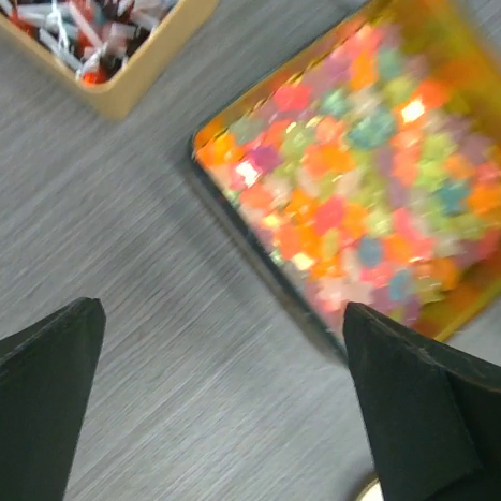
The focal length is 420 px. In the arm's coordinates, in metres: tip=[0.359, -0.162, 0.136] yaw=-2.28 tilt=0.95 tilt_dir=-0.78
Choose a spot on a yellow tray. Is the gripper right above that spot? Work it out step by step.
Yellow tray: at (439, 32)
Where the gripper would land: (207, 299)
Error right in the picture ≈ 0.135 m
Error up in the picture ≈ 0.156 m
Picture right, in the arm's axes = (cos(yaw), sin(yaw)) = (cos(-2.28), sin(-2.28)) = (-0.651, -0.759)
Picture up, in the arm's axes = (-sin(yaw), cos(yaw)) = (0.759, -0.651)
Move = error right · picture right + error up · picture up = 0.135 · (-0.651, -0.759) + 0.156 · (0.759, -0.651) = (0.031, -0.204) m
Goal = tip + move = (0.359, -0.162) + (0.031, -0.204) = (0.390, -0.366) m
Length of the move = √(0.031² + (-0.204)²) = 0.206 m
Lined up (within 0.02 m)? 0.206 ≥ 0.02, so no
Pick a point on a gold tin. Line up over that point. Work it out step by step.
Gold tin: at (115, 97)
Where the gripper would land: (207, 299)
Error right in the picture ≈ -0.051 m
Error up in the picture ≈ 0.109 m
Picture right, in the arm's axes = (cos(yaw), sin(yaw)) = (cos(-2.28), sin(-2.28)) = (-0.651, -0.759)
Picture up, in the arm's axes = (-sin(yaw), cos(yaw)) = (0.759, -0.651)
Move = error right · picture right + error up · picture up = -0.051 · (-0.651, -0.759) + 0.109 · (0.759, -0.651) = (0.116, -0.032) m
Goal = tip + move = (0.359, -0.162) + (0.116, -0.032) = (0.475, -0.194) m
Length of the move = √(0.116² + (-0.032)²) = 0.120 m
Lined up already (within 0.02 m)? 0.120 ≥ 0.02, so no
